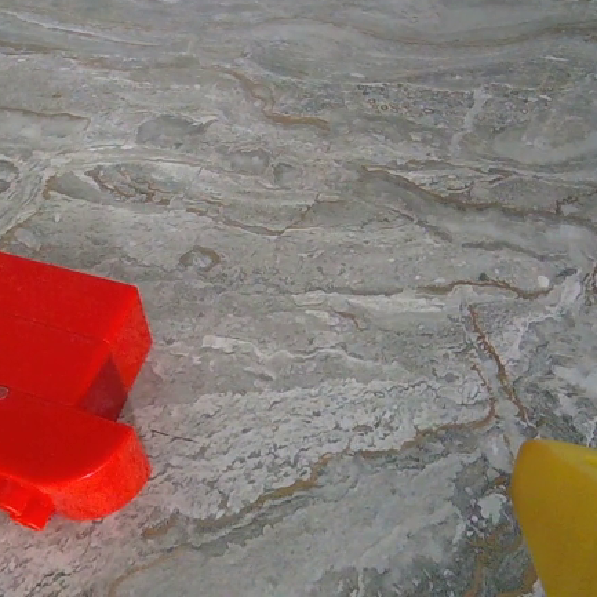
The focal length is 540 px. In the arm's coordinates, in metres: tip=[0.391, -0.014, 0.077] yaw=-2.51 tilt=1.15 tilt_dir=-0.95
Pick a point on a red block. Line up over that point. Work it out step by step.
Red block: pixel (7, 356)
Where the gripper would land: (250, 554)
Offset right in the picture ≈ -0.062 m
Offset up in the picture ≈ 0.039 m
Picture right, in the arm's axes = (cos(yaw), sin(yaw)) = (cos(-2.51), sin(-2.51)) = (-0.807, -0.590)
Picture up, in the arm's axes = (-sin(yaw), cos(yaw)) = (0.590, -0.807)
Move = offset right * picture right + offset up * picture up = -0.062 * (-0.807, -0.590) + 0.039 * (0.590, -0.807) = (0.073, 0.005) m
Target = tip + move = (0.391, -0.014) + (0.073, 0.005) = (0.464, -0.009) m
Length of the move = sqrt(0.073^2 + 0.005^2) = 0.073 m
Already lined up (within 0.02 m)? 0.073 >= 0.02, so no
